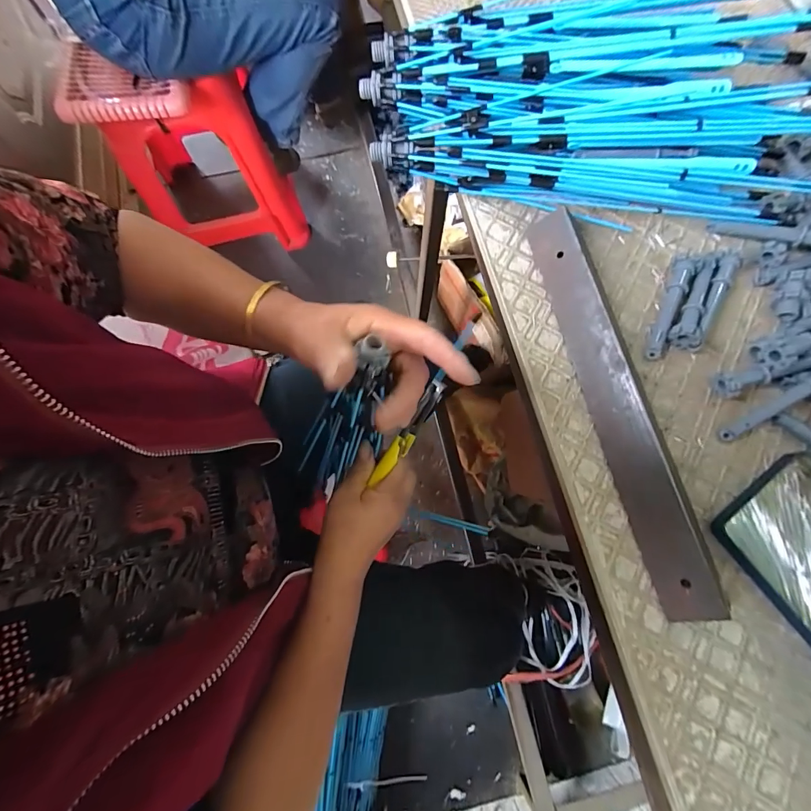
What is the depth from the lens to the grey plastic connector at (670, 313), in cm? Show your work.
Edge pixels: (687, 256), (652, 360)
Actual size across the view ≈ 8.9 cm
Apparent size = √((687 − 652)² + (360 − 256)²) = 110 px
Focal length ≈ 380 px
Depth = focal length × actual size ÷ apparent size = 380 × 8.9 ÷ 110 = 30.7 cm
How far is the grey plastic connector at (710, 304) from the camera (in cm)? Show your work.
Edge pixels: (735, 253), (687, 349)
Actual size across the view ≈ 8.8 cm
Apparent size = √((735 − 687)² + (349 − 253)²) = 107 px
Depth = focal length × actual size ÷ apparent size = 380 × 8.8 ÷ 107 = 31.3 cm
